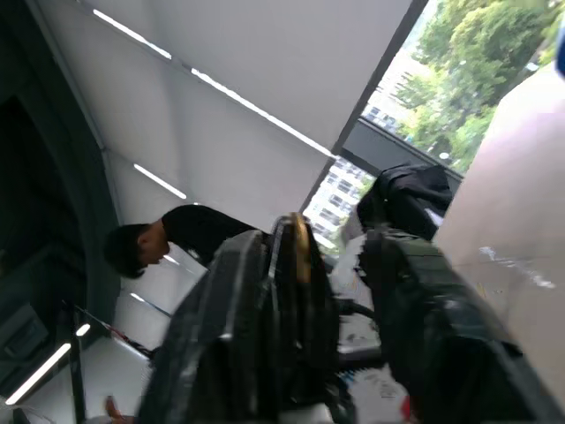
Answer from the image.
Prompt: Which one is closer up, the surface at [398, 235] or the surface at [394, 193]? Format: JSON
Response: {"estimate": "surface at [398, 235]"}

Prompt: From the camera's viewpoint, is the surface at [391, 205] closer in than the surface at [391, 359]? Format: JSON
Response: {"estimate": false}

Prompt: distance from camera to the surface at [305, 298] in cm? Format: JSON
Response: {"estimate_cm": 9.7}

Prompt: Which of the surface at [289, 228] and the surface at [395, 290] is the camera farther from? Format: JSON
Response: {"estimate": "surface at [289, 228]"}

